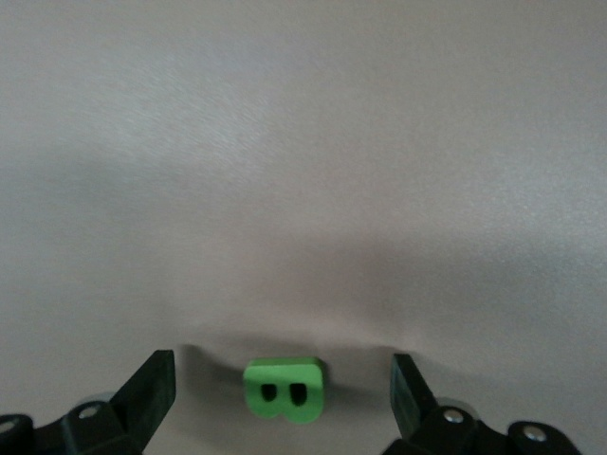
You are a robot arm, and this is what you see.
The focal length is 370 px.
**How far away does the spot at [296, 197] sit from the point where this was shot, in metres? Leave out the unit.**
0.148

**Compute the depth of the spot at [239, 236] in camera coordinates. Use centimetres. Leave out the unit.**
15.1

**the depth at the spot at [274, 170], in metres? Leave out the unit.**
0.148

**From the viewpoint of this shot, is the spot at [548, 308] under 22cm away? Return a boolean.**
True

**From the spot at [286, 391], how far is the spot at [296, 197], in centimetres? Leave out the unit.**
7.7

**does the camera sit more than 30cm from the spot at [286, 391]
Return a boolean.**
False

